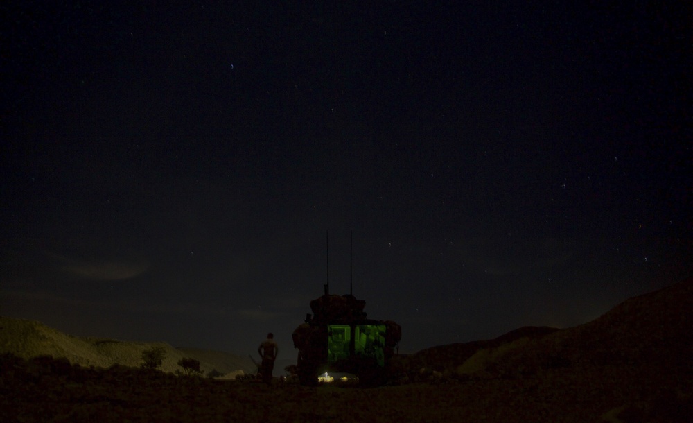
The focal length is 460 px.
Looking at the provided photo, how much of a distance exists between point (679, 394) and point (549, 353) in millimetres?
16471

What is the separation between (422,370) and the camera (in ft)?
70.3

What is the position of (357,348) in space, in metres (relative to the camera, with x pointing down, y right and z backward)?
(5.43, 0.43, -18.20)

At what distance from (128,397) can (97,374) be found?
2.35 metres

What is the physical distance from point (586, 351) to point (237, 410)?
2071 centimetres

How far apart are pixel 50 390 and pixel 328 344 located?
36.9 feet

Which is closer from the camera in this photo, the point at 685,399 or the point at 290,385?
the point at 685,399

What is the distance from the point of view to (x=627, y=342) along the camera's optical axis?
21078 mm

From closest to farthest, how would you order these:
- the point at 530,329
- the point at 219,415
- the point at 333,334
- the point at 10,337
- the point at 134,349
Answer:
the point at 219,415 < the point at 333,334 < the point at 10,337 < the point at 134,349 < the point at 530,329

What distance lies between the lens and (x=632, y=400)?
1034 cm

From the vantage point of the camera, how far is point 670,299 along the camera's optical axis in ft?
83.7

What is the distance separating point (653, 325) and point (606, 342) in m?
2.23

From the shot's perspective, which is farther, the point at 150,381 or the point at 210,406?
the point at 150,381

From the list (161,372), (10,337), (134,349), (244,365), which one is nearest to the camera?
(161,372)

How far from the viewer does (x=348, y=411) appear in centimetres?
963

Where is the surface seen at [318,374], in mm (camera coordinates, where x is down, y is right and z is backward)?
(6348, -1096, -17938)

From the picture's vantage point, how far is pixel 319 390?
44.2ft

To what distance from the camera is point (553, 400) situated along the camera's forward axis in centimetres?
1105

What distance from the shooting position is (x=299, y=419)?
8406 mm

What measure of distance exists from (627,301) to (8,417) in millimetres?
33218

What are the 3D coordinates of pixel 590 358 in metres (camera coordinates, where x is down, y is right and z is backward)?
(6.51, 10.82, -20.39)

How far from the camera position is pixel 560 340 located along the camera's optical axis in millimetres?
27672

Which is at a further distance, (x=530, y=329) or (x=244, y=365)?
(x=244, y=365)
